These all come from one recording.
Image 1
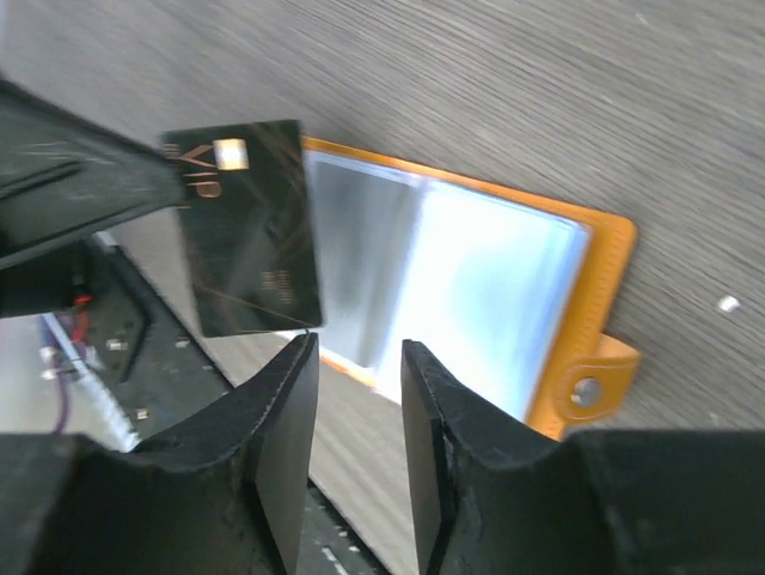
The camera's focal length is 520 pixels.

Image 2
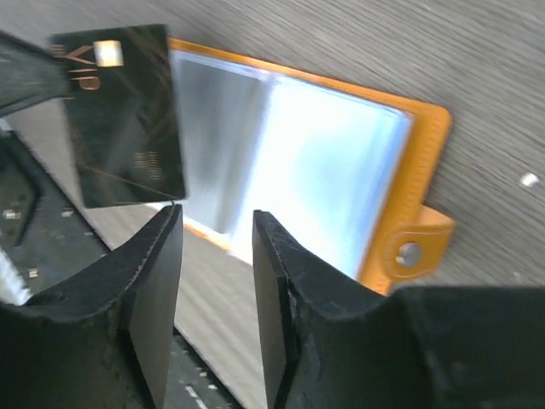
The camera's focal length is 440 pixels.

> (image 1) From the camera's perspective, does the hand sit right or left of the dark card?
right
